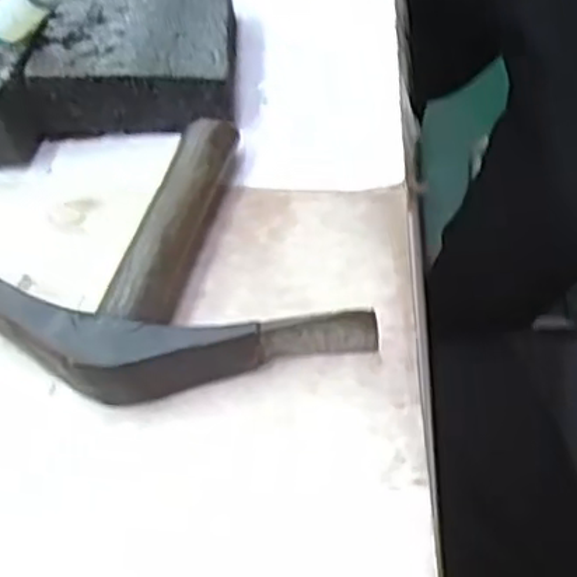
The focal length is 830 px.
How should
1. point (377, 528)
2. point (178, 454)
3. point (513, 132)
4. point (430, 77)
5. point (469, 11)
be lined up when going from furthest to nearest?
point (430, 77), point (469, 11), point (513, 132), point (178, 454), point (377, 528)

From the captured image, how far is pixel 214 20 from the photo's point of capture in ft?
1.276

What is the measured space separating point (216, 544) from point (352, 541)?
0.045 m

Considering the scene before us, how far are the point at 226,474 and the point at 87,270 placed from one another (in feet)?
0.361

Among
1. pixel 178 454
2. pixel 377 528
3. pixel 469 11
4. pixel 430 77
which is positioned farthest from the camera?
pixel 430 77

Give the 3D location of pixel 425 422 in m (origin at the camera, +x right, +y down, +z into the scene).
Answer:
(0.047, 0.047, 0.284)

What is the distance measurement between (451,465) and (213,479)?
25.0cm

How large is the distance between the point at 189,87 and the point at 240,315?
0.112 meters

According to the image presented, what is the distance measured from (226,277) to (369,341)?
69 millimetres

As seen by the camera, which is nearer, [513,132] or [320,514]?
[320,514]

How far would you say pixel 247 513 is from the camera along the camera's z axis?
273mm

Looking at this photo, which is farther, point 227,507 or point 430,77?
point 430,77

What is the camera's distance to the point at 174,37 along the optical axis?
386 mm

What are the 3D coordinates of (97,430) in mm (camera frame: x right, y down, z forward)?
(-67, 50, 296)

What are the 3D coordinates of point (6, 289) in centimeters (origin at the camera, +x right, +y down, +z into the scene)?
(-10.3, 0.1, 31.6)

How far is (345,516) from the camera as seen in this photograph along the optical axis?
0.266 meters

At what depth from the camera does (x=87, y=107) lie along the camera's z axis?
383 millimetres

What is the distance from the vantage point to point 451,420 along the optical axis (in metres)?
0.495

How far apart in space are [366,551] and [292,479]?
3.5 cm

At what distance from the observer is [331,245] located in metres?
0.338

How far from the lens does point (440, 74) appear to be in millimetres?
875

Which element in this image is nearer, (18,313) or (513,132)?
(18,313)

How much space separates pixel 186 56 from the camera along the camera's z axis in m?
0.376
